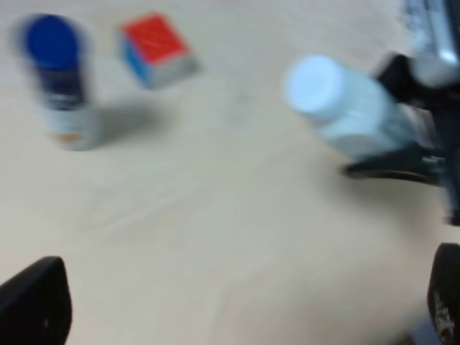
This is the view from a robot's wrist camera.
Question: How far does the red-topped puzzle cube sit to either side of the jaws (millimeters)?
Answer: 82 millimeters to the left.

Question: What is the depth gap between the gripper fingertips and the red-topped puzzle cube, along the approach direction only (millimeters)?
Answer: 381 millimeters.

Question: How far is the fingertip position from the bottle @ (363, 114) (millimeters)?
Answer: 227 millimeters.

